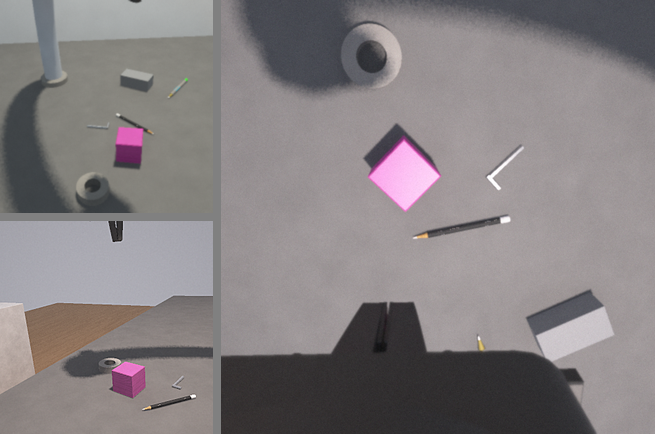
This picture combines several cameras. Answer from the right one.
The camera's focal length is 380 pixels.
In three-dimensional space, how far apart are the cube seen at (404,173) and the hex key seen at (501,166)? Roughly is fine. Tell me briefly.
About 126 mm apart.

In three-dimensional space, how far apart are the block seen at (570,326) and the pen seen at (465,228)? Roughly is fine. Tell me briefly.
About 185 mm apart.

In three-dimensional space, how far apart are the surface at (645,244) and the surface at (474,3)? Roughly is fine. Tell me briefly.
About 367 mm apart.

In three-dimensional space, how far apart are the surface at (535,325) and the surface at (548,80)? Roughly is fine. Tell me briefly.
About 305 mm apart.

